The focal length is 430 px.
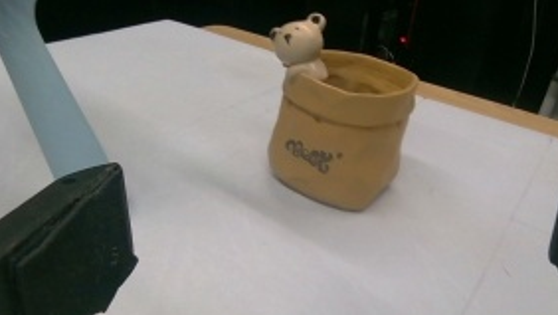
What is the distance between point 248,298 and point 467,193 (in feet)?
0.554

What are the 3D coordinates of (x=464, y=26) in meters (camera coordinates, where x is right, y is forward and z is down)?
(0.675, 1.536, -0.477)

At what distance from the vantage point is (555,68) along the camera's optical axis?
56.07 inches

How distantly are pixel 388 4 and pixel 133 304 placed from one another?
1.936m

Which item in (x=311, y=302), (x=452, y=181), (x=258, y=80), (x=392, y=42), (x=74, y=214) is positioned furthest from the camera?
(x=392, y=42)

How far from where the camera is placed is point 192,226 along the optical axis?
24.4cm

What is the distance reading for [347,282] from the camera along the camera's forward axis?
8.31 inches

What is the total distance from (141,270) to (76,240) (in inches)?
6.06

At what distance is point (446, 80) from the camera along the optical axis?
1.658 meters

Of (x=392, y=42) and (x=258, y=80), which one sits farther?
(x=392, y=42)

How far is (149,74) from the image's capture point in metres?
0.448

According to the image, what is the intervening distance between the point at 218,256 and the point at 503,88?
163.0 cm

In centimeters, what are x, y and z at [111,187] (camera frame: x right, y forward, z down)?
(-3.1, 8.1, 0.6)

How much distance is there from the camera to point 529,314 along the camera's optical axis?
197 millimetres

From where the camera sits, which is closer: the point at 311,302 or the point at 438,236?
the point at 311,302

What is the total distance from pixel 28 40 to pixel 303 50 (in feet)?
0.438

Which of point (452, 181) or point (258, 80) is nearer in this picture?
point (452, 181)

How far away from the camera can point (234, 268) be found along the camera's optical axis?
0.716ft

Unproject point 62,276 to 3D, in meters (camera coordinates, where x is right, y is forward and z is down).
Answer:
(-0.033, 0.067, 0.018)

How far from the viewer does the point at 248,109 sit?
0.385 metres

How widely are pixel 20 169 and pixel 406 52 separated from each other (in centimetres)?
176.9

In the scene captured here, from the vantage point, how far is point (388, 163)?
255 mm

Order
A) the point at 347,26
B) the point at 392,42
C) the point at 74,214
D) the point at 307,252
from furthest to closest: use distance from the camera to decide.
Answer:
the point at 392,42, the point at 347,26, the point at 307,252, the point at 74,214
